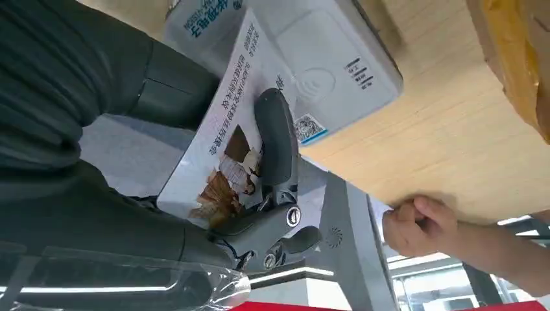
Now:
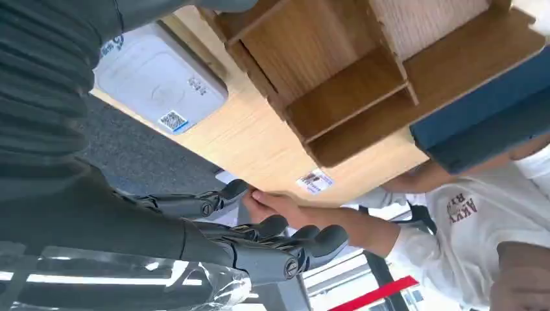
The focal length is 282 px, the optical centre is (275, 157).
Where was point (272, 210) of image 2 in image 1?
[398, 230]
